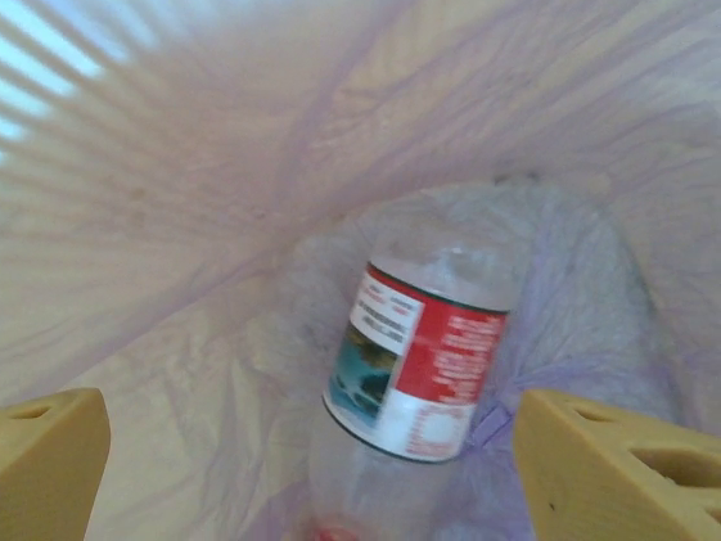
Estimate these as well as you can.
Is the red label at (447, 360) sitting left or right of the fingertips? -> Right!
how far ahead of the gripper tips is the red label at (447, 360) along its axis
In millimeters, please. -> About 82 millimeters along the axis.
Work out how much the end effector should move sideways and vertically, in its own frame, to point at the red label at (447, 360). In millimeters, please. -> Move 52 millimeters right and 59 millimeters down.
